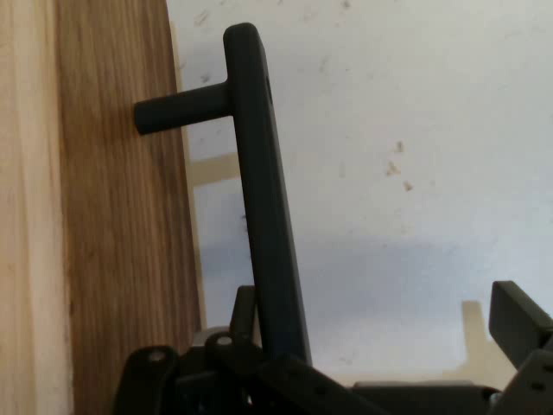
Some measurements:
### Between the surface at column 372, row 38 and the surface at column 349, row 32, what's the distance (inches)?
0.5 in

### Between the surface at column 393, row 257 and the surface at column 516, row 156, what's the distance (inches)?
2.8 in

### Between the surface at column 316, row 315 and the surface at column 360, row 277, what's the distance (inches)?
1.1 in

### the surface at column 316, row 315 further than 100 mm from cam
yep

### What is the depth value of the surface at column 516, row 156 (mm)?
238 mm

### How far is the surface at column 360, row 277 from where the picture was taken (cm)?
24.2 cm

